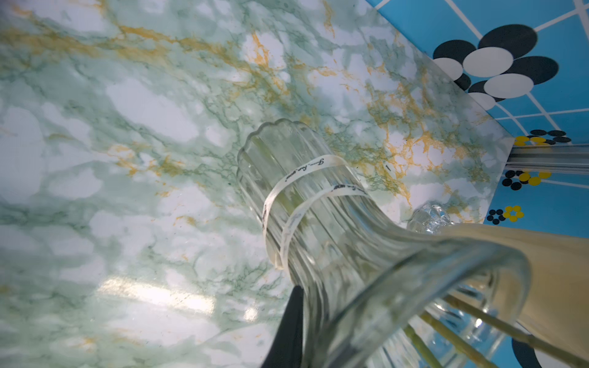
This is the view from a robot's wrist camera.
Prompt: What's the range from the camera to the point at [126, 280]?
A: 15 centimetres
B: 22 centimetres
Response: B

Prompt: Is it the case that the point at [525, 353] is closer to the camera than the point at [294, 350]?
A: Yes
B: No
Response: B

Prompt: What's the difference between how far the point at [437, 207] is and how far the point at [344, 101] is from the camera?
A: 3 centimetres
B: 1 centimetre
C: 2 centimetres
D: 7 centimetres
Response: D

